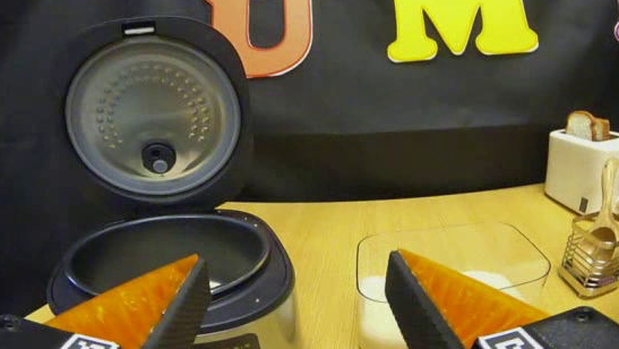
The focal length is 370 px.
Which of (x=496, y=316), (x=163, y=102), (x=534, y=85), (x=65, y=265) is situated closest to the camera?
(x=496, y=316)

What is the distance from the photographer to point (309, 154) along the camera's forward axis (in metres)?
0.784

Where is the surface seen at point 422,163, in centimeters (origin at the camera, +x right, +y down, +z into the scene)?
(23.8, -2.0, 73.1)

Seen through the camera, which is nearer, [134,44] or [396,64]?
[134,44]

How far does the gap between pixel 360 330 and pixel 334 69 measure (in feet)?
1.894

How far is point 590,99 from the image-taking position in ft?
1.858

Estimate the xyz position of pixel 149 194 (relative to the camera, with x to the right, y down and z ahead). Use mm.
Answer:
(-168, 30, 356)

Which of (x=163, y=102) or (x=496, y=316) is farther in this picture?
(x=163, y=102)

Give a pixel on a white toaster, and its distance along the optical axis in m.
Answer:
(590, 168), 0.454 m

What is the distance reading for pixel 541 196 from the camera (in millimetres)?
618

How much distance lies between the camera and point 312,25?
0.701m

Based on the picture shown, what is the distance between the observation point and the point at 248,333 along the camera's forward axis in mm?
205

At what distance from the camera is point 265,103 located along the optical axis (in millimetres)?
773

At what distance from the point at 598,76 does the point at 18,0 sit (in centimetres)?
135.9

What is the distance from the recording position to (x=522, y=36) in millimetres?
558

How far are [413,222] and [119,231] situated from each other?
0.485 meters

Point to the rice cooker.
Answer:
[213,315]

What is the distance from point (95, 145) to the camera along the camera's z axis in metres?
0.320

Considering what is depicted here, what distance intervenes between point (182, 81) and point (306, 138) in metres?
0.465

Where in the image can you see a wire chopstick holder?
[599, 258]
